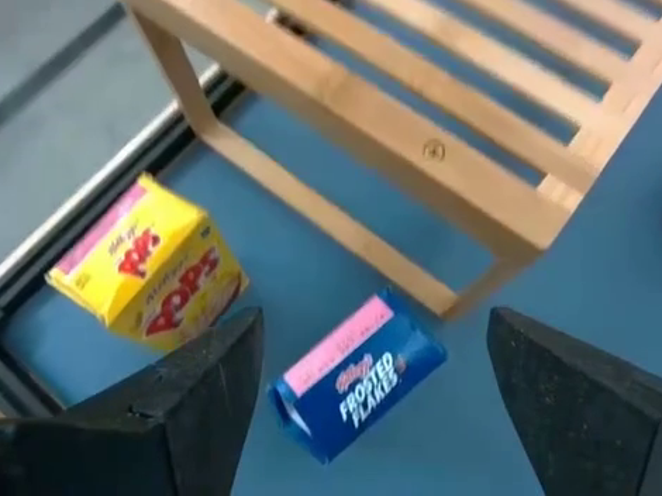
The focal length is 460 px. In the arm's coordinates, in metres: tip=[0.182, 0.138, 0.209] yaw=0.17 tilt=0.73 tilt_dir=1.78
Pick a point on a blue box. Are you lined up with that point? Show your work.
Blue box: at (354, 376)
Where the gripper would land if lowered vertically: (369, 371)
Error right in the picture ≈ -0.006 m
Error up in the picture ≈ -0.002 m
Picture right, in the arm's axes = (cos(yaw), sin(yaw)) = (cos(0.17), sin(0.17)) = (0.986, 0.169)
Picture up, in the arm's axes = (-sin(yaw), cos(yaw)) = (-0.169, 0.986)
Move = error right * picture right + error up * picture up = -0.006 * (0.986, 0.169) + (-0.002) * (-0.169, 0.986) = (-0.006, -0.003) m
Target = tip + move = (0.182, 0.138) + (-0.006, -0.003) = (0.176, 0.135) m
Distance to move = sqrt((-0.006)^2 + (-0.003)^2) = 0.007 m
Lined up (within 0.02 m)? 0.007 < 0.02, so yes
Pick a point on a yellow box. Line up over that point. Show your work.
Yellow box: at (150, 271)
Where the gripper would land if lowered vertically: (369, 371)
Error right in the picture ≈ -0.101 m
Error up in the picture ≈ 0.047 m
Picture right, in the arm's axes = (cos(yaw), sin(yaw)) = (cos(0.17), sin(0.17)) = (0.986, 0.169)
Picture up, in the arm's axes = (-sin(yaw), cos(yaw)) = (-0.169, 0.986)
Move = error right * picture right + error up * picture up = -0.101 * (0.986, 0.169) + 0.047 * (-0.169, 0.986) = (-0.108, 0.029) m
Target = tip + move = (0.182, 0.138) + (-0.108, 0.029) = (0.074, 0.167) m
Distance to move = sqrt((-0.108)^2 + 0.029^2) = 0.112 m
Lined up before the move (within 0.02 m)? 0.112 >= 0.02, so no
